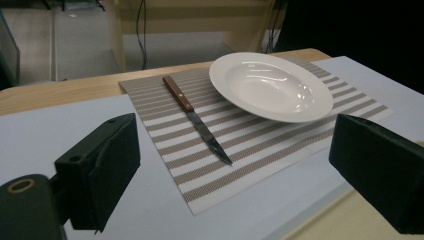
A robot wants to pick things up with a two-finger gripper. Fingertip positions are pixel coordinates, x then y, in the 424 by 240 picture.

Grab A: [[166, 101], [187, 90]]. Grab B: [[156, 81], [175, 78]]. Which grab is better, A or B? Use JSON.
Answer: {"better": "A", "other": "off_balance"}

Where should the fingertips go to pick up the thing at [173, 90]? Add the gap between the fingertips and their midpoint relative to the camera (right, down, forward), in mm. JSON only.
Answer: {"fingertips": [[167, 97], [187, 93]], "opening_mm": 35, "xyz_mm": [-57, -41, 358]}

